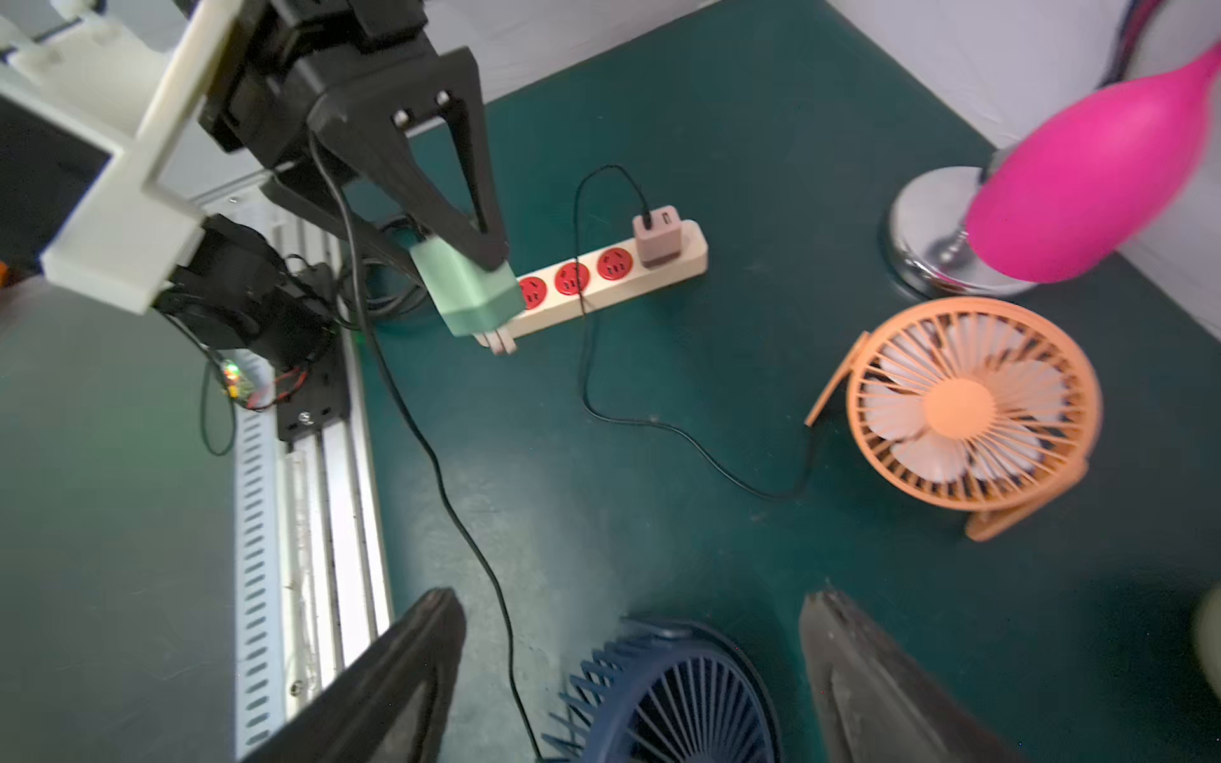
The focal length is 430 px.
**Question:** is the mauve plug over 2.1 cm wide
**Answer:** yep

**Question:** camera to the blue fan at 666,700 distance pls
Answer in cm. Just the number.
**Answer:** 23.8

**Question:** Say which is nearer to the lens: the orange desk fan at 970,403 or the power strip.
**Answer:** orange desk fan

